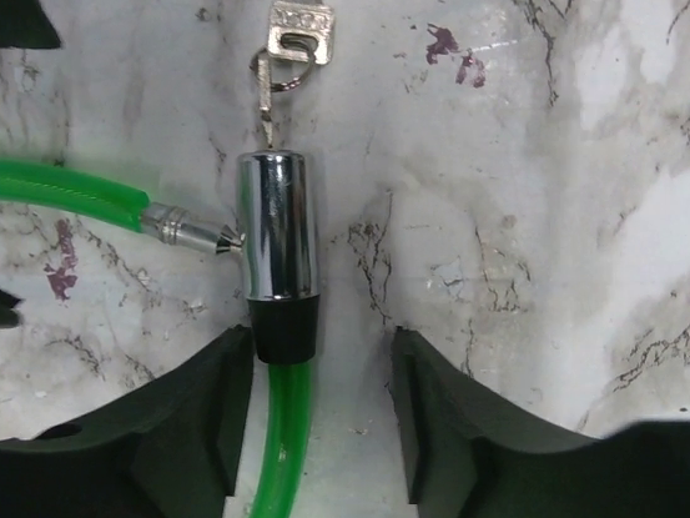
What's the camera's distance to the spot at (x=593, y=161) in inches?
5.7

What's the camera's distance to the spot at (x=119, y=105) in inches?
5.7

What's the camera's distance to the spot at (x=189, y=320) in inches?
6.1

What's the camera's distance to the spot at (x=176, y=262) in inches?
6.0

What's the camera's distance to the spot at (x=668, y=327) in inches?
5.9

